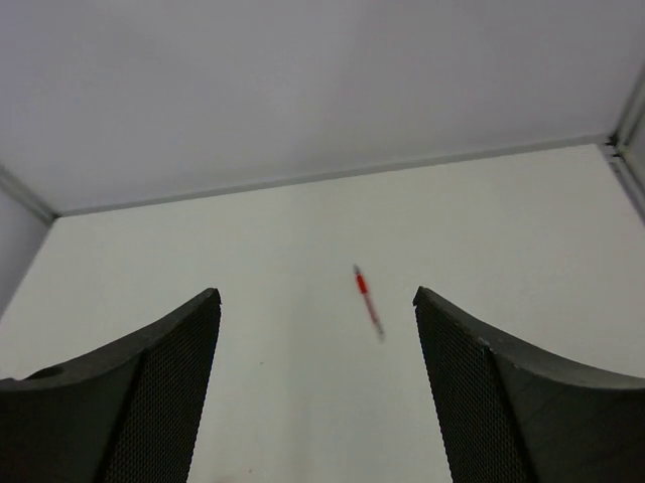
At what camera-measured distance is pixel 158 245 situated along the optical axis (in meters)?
0.754

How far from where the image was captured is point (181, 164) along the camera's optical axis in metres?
0.773

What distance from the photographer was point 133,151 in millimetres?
751

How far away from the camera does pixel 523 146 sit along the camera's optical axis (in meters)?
0.703

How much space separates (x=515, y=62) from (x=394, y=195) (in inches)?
10.68

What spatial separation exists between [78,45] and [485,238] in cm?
68.2

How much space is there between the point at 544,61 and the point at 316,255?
1.492 ft

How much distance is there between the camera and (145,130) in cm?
71.0

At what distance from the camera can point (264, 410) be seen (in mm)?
526

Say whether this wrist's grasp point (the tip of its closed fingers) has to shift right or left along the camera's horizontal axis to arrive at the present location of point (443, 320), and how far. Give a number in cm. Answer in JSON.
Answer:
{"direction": "right", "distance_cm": 3.8}

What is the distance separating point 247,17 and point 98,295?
53.7cm

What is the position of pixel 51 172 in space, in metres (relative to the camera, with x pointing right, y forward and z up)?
(-0.554, 0.804, 0.145)

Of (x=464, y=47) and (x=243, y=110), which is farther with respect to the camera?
(x=243, y=110)

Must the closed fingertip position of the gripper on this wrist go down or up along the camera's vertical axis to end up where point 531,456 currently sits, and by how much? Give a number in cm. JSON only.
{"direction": "down", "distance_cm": 1.7}

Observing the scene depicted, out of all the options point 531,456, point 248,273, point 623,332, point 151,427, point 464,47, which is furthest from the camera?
point 248,273

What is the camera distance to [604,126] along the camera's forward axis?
2.205 feet

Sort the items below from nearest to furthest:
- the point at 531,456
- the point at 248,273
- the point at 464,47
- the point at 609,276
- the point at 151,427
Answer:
the point at 531,456, the point at 151,427, the point at 609,276, the point at 464,47, the point at 248,273

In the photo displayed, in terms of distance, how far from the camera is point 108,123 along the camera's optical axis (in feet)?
2.290

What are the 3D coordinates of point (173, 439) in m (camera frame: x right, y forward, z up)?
(-0.038, 0.102, -0.052)

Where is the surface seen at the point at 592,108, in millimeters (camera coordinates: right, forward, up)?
(449, 644, 223)

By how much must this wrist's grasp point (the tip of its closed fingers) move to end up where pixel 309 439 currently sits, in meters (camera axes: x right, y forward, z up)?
(-0.011, 0.342, -0.226)

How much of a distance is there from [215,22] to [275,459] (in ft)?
1.942

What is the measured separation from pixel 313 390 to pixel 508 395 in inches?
18.98

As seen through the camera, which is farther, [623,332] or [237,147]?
[237,147]

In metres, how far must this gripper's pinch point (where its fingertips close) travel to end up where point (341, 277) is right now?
0.474

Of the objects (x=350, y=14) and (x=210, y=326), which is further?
(x=350, y=14)

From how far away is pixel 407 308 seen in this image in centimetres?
56.4
